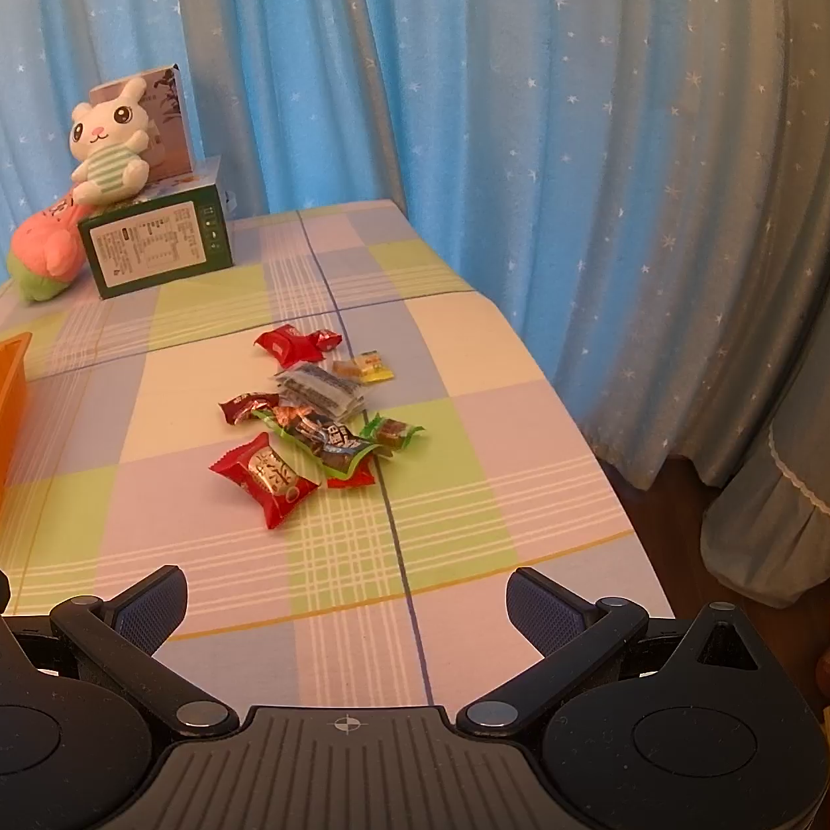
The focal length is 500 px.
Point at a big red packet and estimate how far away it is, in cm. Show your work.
Location: (263, 479)
Edge pixels: (235, 448), (295, 508)
Apparent size = sqrt((295 - 235)^2 + (508 - 448)^2) = 85 px
Actual size ≈ 6.1 cm
Distance = focal length * actual size / apparent size = 500 * 6.1 / 85 = 35.9 cm
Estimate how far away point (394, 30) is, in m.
0.620
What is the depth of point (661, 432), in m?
1.088
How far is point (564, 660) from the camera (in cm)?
6.8
